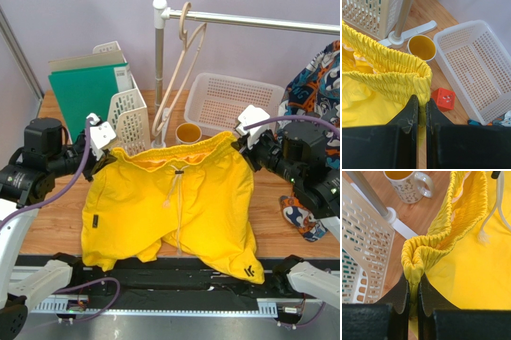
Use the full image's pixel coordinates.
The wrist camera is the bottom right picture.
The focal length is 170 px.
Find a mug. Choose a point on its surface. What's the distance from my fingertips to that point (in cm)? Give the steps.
Where the fingertips would meet: at (415, 274), depth ≈ 14.9 cm
Mug: at (407, 188), depth ≈ 43.3 cm
Forward = object depth - fingertip depth = 43.3 - 14.9 = 28.4 cm
Right of the fingertips ≈ -2.0 cm
Down from the fingertips ≈ -18.3 cm
Total distance = √(forward² + right² + down²) = √(28.4² + (-2.0)² + (-18.3)²) = 33.8 cm
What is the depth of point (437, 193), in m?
0.503
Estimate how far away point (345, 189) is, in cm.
27.8
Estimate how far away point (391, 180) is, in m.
0.407
